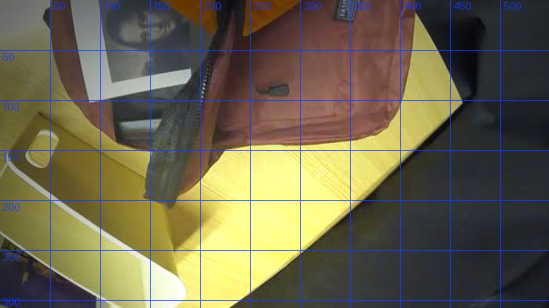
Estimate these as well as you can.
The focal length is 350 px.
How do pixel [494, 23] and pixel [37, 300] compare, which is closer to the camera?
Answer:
Pixel [37, 300]
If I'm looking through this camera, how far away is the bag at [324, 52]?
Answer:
36.3cm
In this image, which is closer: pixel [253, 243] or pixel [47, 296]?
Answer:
Pixel [47, 296]
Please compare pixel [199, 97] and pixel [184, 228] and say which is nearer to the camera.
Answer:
Pixel [199, 97]
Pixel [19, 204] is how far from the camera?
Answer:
32.5cm
